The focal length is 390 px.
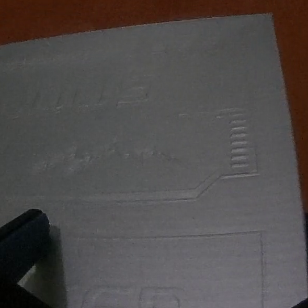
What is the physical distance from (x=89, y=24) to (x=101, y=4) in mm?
26

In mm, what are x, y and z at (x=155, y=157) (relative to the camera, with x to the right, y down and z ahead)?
(1, 1, 139)

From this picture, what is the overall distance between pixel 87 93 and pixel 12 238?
3.12 inches

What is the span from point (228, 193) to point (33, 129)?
0.286ft

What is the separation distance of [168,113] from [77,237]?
0.058m

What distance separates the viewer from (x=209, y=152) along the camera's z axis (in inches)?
5.31

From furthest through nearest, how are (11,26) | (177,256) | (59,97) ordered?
(11,26) → (59,97) → (177,256)

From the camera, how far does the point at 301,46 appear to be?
1.036 feet

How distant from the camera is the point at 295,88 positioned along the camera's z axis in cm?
31.2

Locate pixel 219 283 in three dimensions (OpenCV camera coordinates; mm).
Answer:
(18, 38, 107)

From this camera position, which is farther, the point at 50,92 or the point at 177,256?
the point at 50,92

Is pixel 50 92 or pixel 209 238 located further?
pixel 50 92

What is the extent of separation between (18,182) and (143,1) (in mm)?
276

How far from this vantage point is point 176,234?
12.0 cm

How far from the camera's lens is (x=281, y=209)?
0.382ft

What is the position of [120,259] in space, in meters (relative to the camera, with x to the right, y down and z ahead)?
(-0.011, 0.033, 0.119)

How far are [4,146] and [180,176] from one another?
7.9cm

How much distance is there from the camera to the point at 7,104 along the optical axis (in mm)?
173

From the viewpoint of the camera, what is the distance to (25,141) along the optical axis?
158 mm

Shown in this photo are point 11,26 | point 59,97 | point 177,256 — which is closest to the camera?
point 177,256

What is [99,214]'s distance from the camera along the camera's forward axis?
13.1 cm

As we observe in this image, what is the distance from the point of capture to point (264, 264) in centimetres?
10.7
